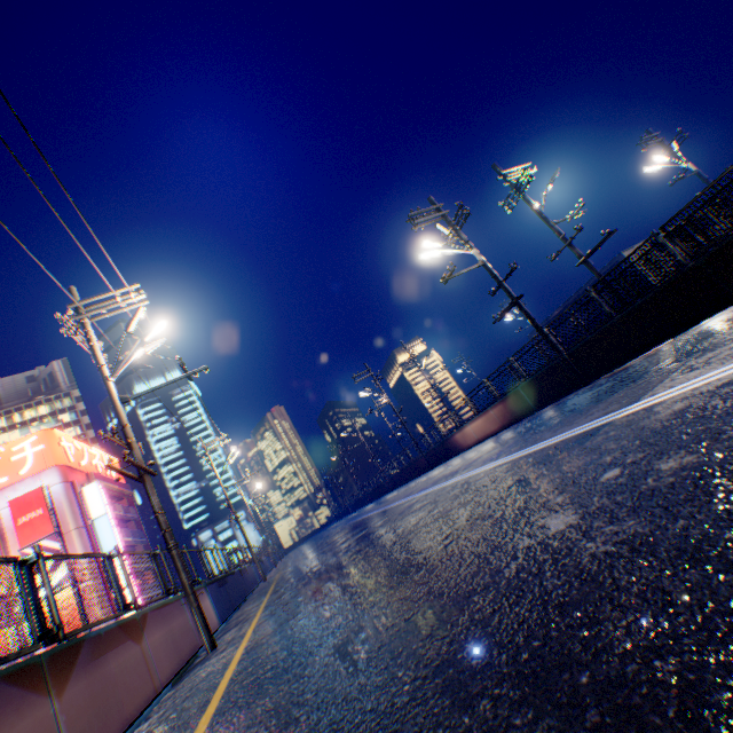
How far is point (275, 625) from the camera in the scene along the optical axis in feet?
18.6

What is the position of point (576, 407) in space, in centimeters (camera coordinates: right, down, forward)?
(500, 97, 872)

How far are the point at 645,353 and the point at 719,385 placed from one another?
920 centimetres

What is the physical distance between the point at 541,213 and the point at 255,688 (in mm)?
17322

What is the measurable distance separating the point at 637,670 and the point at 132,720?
6.76 metres

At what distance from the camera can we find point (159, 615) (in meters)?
7.30

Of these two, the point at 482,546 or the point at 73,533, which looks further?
the point at 73,533

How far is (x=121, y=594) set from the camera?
271 inches

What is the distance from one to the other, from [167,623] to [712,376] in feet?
32.6

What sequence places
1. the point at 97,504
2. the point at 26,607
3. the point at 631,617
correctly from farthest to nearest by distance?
the point at 97,504 > the point at 26,607 > the point at 631,617

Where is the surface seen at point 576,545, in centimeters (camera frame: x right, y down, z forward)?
(123, 105, 214)

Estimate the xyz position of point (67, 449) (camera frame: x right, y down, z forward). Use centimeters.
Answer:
(-2962, 821, 3625)

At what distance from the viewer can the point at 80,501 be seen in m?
34.0

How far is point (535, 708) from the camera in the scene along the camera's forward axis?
1.23 meters

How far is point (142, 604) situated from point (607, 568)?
8.87 m

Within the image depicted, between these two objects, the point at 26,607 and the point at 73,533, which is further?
the point at 73,533

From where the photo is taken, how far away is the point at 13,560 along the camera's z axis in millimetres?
4617

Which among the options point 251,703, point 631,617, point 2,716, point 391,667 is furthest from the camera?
point 2,716

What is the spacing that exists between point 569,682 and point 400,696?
0.92m

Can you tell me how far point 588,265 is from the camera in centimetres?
1451

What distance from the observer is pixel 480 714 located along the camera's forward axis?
1359 millimetres

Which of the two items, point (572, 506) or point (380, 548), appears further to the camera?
point (380, 548)

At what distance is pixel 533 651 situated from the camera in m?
1.51
